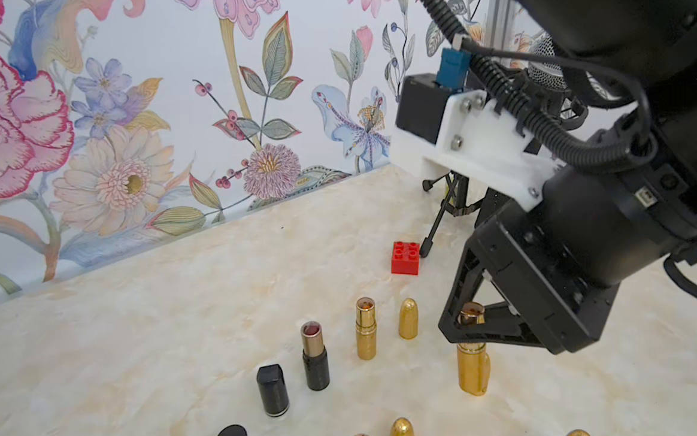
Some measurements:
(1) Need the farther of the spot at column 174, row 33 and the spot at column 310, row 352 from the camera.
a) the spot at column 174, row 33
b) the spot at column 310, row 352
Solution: a) the spot at column 174, row 33
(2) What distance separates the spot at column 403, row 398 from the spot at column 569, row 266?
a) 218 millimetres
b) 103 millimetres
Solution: a) 218 millimetres
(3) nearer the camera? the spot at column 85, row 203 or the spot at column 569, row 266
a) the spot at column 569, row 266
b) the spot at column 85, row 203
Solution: a) the spot at column 569, row 266
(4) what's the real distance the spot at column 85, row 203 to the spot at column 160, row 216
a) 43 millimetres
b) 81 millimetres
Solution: b) 81 millimetres
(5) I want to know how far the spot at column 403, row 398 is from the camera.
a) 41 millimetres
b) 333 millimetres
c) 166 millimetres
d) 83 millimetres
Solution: b) 333 millimetres
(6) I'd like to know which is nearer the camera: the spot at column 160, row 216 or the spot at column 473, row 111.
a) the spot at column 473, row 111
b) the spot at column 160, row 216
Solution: a) the spot at column 473, row 111
